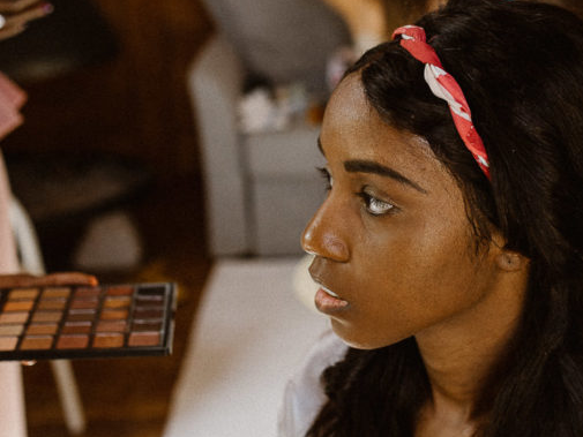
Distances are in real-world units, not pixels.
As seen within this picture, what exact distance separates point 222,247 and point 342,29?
0.87 meters

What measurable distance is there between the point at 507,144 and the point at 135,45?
3.49 meters

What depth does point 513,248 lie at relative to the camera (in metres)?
0.85

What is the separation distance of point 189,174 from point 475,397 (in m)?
3.33

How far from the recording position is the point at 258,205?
131 inches

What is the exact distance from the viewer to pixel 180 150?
13.9ft

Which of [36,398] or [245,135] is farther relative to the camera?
[245,135]

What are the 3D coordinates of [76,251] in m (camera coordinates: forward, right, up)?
(3.41, -0.68, -0.11)

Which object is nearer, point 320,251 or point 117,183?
point 320,251

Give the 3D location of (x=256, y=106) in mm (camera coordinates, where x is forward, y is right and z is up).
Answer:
(3254, -106, 346)

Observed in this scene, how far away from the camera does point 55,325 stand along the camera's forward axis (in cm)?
107

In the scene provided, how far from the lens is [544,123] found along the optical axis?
0.80m

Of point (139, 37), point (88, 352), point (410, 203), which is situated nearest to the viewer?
point (410, 203)

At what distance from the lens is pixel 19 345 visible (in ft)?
3.42

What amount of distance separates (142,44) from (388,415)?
3276 millimetres

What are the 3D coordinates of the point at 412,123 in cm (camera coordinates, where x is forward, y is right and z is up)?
(81, 9, 7)

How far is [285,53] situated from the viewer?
3553 mm

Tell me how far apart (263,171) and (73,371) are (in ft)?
2.81

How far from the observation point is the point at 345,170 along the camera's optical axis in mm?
843

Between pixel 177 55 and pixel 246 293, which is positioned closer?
pixel 246 293

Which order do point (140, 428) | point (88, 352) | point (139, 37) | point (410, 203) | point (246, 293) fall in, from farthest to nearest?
point (139, 37) → point (246, 293) → point (140, 428) → point (88, 352) → point (410, 203)

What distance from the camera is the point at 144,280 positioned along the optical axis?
3333mm

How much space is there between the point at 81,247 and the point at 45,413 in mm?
875
